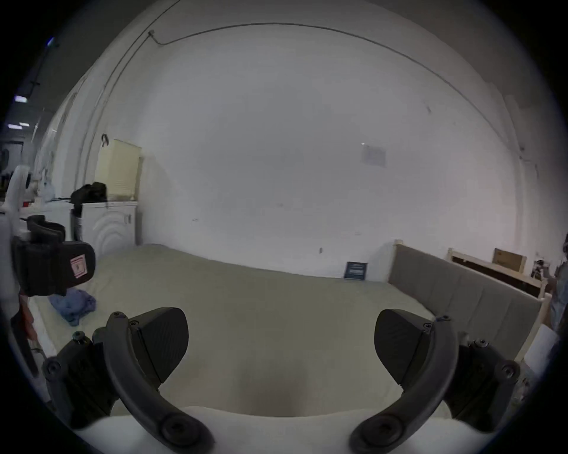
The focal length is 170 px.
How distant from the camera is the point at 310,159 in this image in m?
1.116

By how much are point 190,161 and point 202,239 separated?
2.058 feet

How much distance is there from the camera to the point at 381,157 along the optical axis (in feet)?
3.613

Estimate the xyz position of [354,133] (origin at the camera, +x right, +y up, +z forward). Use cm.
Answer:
(53.7, 72.3, 108.8)

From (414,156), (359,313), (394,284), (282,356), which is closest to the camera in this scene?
(282,356)

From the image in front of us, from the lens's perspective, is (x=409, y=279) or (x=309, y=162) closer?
(x=409, y=279)

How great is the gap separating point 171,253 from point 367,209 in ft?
4.893

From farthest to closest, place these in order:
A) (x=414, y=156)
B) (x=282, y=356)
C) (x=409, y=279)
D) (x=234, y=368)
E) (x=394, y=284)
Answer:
(x=414, y=156), (x=394, y=284), (x=409, y=279), (x=282, y=356), (x=234, y=368)

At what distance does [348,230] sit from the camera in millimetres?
1157

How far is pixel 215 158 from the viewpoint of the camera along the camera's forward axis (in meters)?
1.120

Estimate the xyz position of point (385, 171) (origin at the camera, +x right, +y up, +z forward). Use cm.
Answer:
(79.0, 43.7, 111.0)

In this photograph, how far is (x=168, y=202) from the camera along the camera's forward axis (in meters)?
1.161

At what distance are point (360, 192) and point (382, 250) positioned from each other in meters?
0.486

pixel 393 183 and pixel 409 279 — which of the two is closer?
pixel 409 279

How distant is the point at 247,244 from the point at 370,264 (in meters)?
0.950

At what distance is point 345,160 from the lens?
1.112 m

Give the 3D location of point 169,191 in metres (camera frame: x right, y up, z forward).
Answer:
(-0.938, 0.292, 1.152)

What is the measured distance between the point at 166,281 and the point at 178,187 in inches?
31.40

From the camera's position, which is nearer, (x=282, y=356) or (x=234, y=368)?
(x=234, y=368)

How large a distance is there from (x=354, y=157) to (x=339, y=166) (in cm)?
14.6

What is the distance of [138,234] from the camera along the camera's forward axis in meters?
1.194

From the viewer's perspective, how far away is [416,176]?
1.101 metres

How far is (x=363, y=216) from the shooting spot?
3.756 feet
